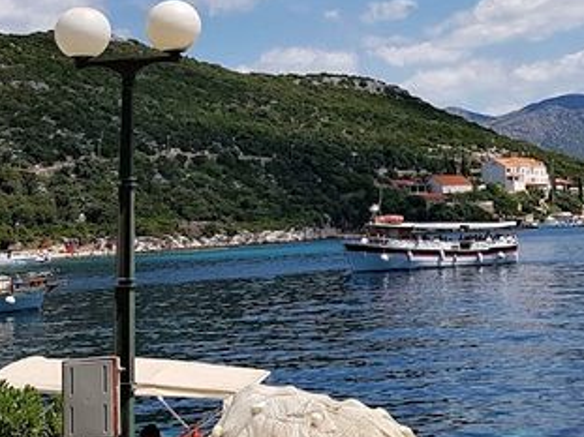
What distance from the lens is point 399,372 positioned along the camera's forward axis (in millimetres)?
28337

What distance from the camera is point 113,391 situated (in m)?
6.68

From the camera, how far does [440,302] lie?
51017mm

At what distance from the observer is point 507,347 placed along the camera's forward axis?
1270 inches

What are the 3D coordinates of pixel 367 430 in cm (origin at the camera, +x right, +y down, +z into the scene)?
(40, 113, 550)

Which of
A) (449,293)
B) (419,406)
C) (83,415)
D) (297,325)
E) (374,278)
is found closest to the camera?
(83,415)

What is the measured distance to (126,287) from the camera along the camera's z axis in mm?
6993

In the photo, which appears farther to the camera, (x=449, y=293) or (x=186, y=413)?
(x=449, y=293)

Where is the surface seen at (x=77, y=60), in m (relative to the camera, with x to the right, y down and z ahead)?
(-1.47, -1.10, 7.40)

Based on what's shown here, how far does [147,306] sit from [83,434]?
48.8 m

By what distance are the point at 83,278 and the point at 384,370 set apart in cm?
5452

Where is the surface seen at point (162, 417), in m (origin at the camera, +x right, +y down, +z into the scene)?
(-2.71, 4.23, 22.51)

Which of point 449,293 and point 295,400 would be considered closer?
point 295,400

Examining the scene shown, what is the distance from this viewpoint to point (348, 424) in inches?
217

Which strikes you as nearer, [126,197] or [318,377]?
[126,197]

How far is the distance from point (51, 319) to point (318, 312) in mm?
12630

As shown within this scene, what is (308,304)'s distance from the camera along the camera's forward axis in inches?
2062

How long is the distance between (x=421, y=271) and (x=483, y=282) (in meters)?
14.3

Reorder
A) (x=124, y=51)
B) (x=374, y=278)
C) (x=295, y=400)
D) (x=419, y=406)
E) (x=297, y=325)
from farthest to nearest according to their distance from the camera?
(x=374, y=278)
(x=297, y=325)
(x=419, y=406)
(x=124, y=51)
(x=295, y=400)

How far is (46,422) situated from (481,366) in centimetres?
2272

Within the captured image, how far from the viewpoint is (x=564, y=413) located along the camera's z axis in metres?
20.7

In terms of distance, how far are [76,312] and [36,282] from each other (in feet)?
13.8

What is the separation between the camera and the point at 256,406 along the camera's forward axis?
5.57m
